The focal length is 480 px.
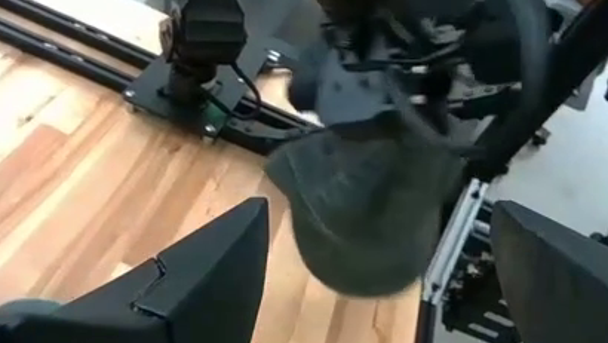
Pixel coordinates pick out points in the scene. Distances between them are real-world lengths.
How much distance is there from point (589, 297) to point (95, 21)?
730mm

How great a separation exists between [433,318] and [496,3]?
0.417 meters

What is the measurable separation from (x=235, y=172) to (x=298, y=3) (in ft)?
6.217

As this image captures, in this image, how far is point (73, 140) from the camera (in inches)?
22.16

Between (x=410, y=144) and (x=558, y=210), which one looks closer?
(x=410, y=144)

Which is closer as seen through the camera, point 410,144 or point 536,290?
point 536,290

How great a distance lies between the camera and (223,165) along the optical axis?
1.980 ft

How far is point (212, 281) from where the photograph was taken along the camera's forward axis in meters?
0.073

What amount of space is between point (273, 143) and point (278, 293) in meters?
0.195

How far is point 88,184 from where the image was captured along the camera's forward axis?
534 mm

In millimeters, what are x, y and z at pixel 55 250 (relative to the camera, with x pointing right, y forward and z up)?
(-238, 482, -75)

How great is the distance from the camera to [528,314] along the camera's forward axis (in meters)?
0.086

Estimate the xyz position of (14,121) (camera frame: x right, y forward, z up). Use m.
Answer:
(-0.325, 0.556, 0.057)

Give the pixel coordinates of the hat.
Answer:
[362,207]

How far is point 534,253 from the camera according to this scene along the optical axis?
0.082 m

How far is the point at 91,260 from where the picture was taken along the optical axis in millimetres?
485

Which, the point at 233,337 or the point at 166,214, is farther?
the point at 166,214

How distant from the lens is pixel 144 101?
23.68 inches
